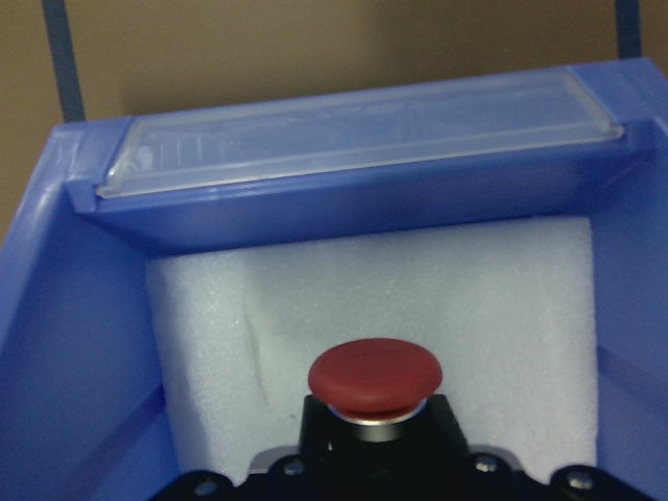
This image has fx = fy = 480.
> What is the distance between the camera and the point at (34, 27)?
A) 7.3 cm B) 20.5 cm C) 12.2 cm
B) 20.5 cm
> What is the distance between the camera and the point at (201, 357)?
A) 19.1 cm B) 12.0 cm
A) 19.1 cm
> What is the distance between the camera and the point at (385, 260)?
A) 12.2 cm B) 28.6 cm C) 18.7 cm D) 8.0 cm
C) 18.7 cm
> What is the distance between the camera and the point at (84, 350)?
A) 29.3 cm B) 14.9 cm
B) 14.9 cm
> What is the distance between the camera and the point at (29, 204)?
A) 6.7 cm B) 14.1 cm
B) 14.1 cm
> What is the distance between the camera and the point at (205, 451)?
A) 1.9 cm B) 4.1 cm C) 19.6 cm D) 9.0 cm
C) 19.6 cm
